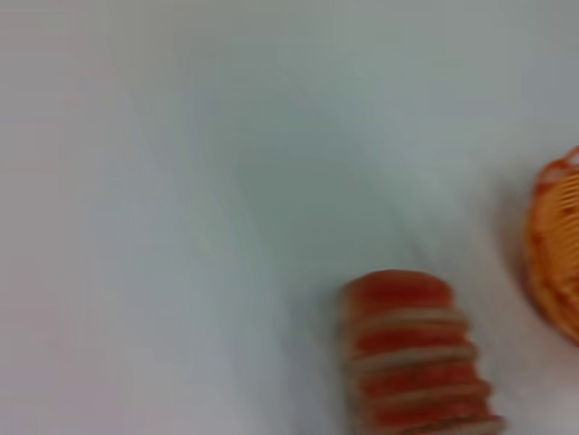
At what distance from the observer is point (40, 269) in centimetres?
23.5

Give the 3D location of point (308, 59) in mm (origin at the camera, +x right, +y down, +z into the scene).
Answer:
(16, -104, 357)

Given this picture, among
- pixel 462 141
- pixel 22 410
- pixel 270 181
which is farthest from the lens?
pixel 462 141

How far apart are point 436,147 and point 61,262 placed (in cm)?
23.8

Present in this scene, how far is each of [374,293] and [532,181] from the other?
0.19 meters

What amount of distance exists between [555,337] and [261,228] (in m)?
0.18

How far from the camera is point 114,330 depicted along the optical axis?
0.23 meters

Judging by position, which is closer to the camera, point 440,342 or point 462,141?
point 440,342

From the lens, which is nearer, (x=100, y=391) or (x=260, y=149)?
(x=100, y=391)

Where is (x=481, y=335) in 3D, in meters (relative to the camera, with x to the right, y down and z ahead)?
(0.106, 0.062, 0.298)

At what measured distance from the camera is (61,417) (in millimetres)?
212

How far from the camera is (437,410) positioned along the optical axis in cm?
22.6

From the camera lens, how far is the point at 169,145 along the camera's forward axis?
28.8 cm

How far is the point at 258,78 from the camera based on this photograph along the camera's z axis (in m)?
0.33

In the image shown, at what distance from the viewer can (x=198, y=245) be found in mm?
267

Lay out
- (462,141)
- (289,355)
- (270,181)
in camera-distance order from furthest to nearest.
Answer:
1. (462,141)
2. (270,181)
3. (289,355)

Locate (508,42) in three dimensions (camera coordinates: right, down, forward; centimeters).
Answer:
(18.2, -14.4, 45.1)

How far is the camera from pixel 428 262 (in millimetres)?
310

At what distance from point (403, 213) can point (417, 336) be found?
10.1cm

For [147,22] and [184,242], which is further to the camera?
[147,22]

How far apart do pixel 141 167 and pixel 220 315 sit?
0.278 ft

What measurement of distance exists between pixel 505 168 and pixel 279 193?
0.555 feet

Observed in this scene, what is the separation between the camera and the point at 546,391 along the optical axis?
0.29 meters
